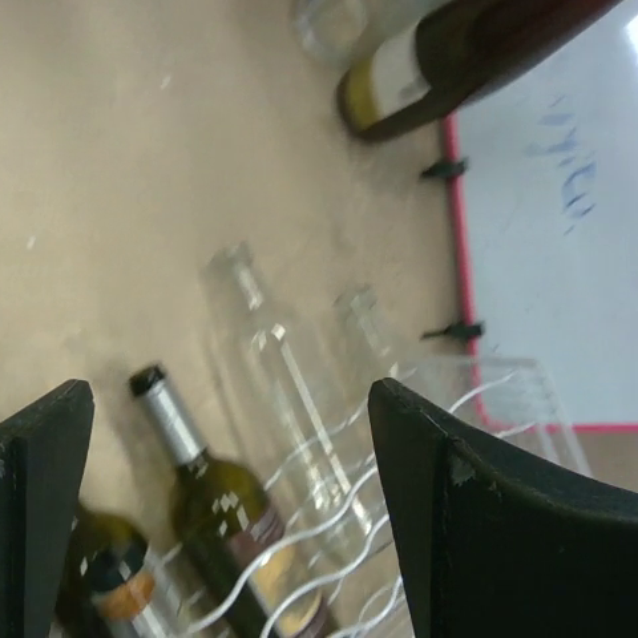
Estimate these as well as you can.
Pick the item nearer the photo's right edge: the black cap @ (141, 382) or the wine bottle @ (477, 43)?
the wine bottle
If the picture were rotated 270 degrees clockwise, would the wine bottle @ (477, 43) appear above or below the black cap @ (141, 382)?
above
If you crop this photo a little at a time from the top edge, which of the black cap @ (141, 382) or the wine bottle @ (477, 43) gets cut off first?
the wine bottle
